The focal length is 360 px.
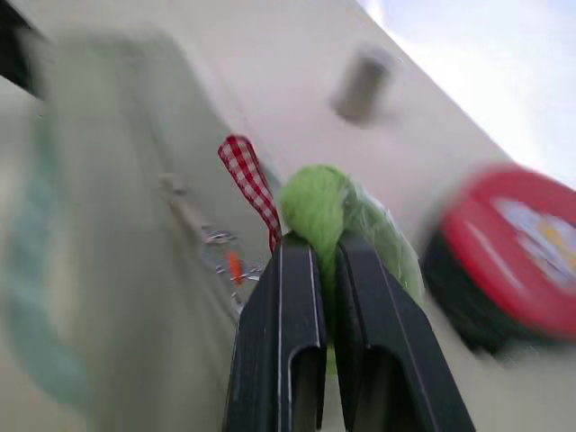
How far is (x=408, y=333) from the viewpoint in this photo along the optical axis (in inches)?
2.36

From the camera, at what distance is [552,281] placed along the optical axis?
28.9 cm

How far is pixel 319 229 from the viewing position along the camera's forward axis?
0.082 meters

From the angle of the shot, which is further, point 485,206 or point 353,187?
point 485,206

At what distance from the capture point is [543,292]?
0.916ft

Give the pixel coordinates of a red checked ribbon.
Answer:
[247, 175]

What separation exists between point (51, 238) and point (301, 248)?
9.74 inches

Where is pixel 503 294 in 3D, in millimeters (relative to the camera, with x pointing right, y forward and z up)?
(172, 275, -62)

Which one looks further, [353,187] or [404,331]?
[353,187]

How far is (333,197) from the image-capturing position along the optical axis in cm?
8.7

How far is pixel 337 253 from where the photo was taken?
7.7cm

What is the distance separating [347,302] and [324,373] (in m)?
0.013

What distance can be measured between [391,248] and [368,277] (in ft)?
0.129

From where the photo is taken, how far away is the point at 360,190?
0.096m

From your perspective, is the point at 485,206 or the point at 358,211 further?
the point at 485,206

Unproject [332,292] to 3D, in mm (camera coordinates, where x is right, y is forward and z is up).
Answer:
(10, 75, -16)

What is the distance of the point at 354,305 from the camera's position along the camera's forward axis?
63mm

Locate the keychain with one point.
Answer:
(235, 266)

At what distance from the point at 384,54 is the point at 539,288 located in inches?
11.60
